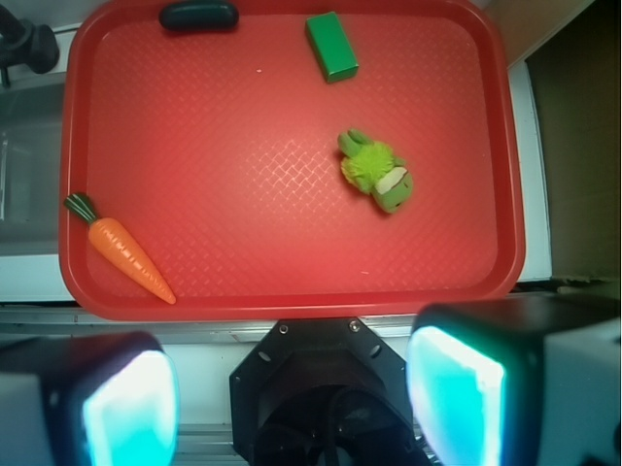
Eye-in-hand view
- Which one is deeper in the image, the point at x=602, y=226 or the point at x=543, y=170?
= point at x=543, y=170
- How far off is the green block at x=330, y=47 from whoever took this picture in mm?
= 280
- Of the two, the fuzzy yellow-green plush toy at x=376, y=173 and the point at x=413, y=77, which is closest to the camera?
= fuzzy yellow-green plush toy at x=376, y=173
- Could you estimate how far the red tray at x=293, y=303 is from the camera in mm?
= 270
- What is the depth value of the carrot at x=124, y=252 in mm?
= 256
- For this image, determine the depth of the point at x=51, y=63. Give it in mm.
= 285
- Checking: how far is the point at x=473, y=261 from my camera right now in mm?
= 285
